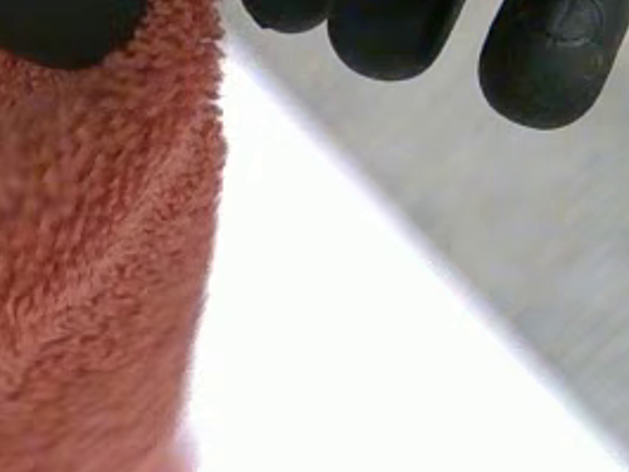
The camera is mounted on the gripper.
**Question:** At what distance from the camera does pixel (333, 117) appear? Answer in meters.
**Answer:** 0.625m.

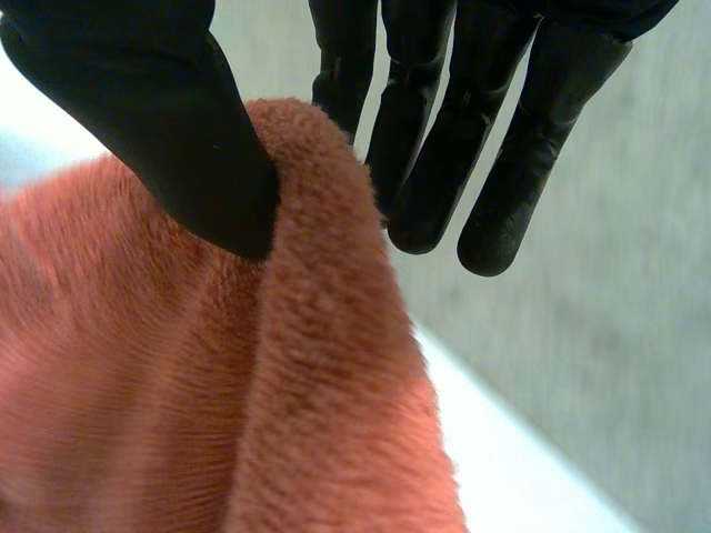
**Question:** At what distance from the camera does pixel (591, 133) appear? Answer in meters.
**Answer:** 0.541m.

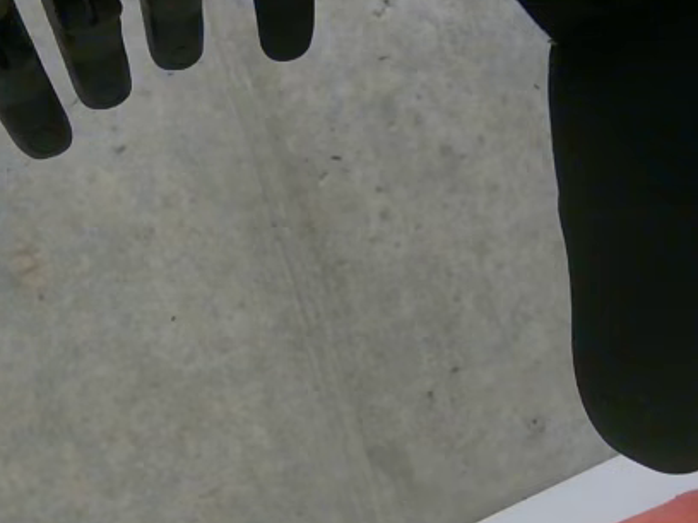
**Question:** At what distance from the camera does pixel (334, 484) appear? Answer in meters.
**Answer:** 0.683m.

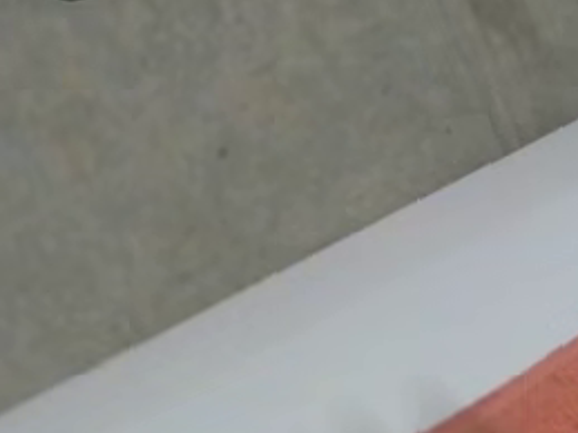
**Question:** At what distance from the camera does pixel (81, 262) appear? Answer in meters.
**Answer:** 0.663m.

